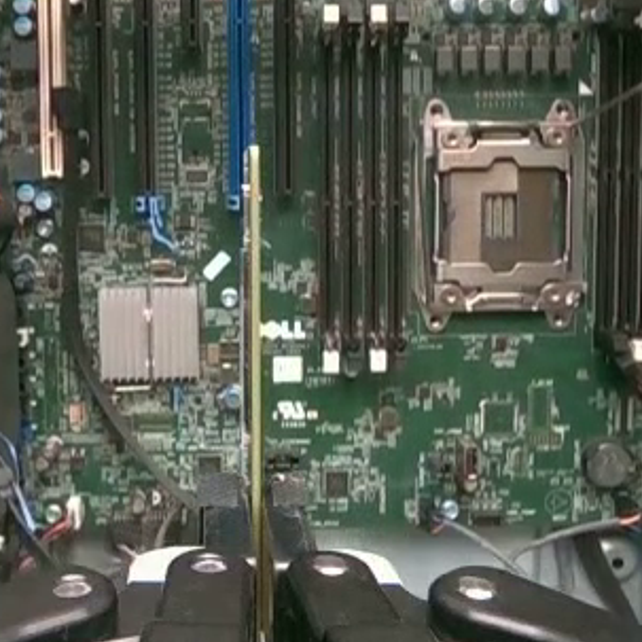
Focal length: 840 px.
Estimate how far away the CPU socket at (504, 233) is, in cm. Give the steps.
True size: about 8.4 cm
Endpoints: (503, 122), (506, 311)
Size in pixels = sqrt((506 - 503)^2 + (311 - 122)^2) = 189 px
Distance = focal length * true size / size in pixels = 840 * 8.4 / 189 = 37.3 cm
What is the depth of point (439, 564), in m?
0.390
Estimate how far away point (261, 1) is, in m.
0.371
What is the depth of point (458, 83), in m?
0.372
